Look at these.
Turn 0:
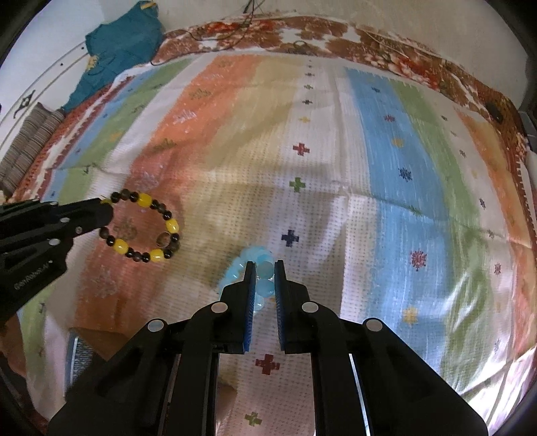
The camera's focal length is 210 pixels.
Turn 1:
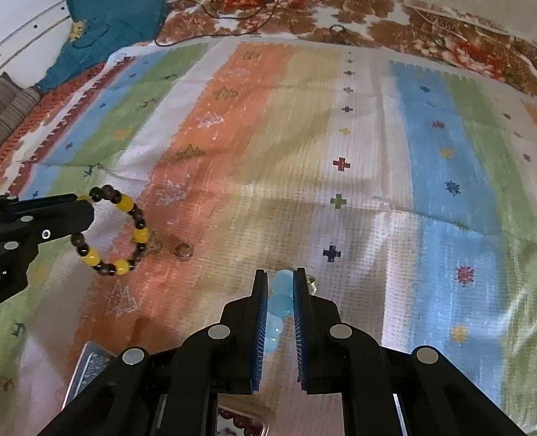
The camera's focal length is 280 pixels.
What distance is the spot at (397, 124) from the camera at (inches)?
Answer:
Around 13.5 inches.
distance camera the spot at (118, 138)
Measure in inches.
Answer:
Estimated at 15.0 inches.
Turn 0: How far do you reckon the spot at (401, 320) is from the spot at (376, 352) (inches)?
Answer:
It's about 5.6 inches.
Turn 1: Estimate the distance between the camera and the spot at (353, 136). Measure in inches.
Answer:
The spot at (353, 136) sits about 13.1 inches away.
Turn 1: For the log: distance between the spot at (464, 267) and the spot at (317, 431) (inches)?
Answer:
About 8.0 inches apart.
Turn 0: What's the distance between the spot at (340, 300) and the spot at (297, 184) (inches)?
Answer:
Approximately 4.8 inches.
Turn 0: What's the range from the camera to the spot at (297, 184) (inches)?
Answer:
8.3 inches or so.
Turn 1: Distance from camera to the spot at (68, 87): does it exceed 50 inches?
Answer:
no
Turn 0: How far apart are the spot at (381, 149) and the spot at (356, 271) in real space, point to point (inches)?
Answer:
Just about 6.9 inches.
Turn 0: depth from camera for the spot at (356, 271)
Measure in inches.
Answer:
Looks like 6.7 inches.
